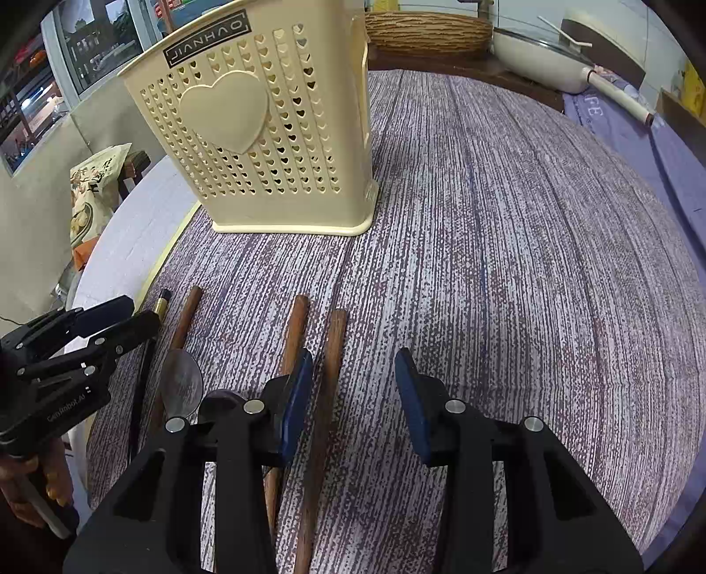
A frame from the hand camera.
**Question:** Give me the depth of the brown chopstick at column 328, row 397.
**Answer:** roughly 12.5 cm

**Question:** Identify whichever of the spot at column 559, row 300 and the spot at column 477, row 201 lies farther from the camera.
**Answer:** the spot at column 477, row 201

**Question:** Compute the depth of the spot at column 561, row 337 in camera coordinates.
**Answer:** roughly 12.2 cm

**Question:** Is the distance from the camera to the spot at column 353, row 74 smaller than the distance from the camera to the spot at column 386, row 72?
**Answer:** yes

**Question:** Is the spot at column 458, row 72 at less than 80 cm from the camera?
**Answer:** yes

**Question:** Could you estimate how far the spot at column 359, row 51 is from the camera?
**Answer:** roughly 10.0 cm

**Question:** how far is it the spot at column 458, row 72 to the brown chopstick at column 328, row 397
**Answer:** roughly 69.1 cm

